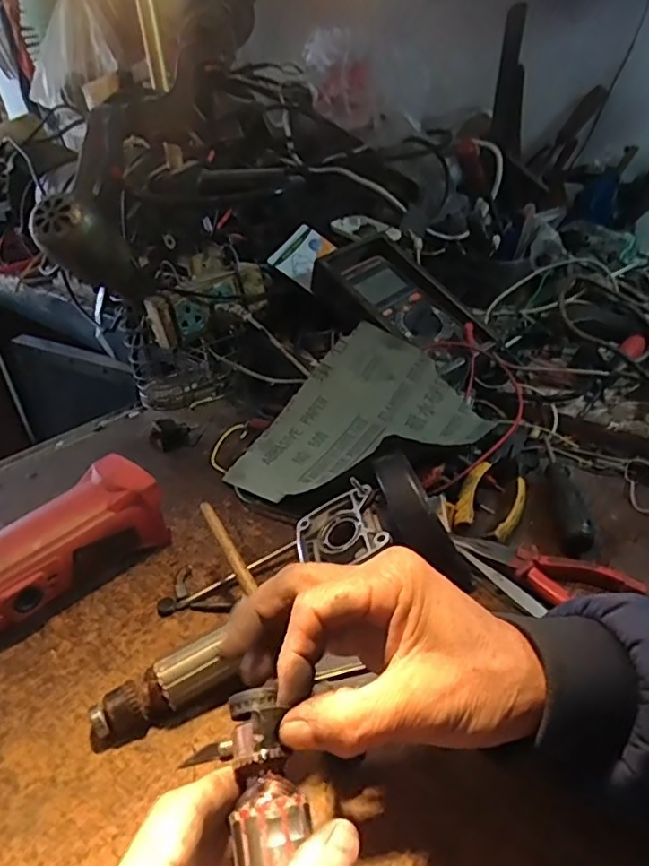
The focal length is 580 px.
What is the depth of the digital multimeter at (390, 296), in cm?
66.3
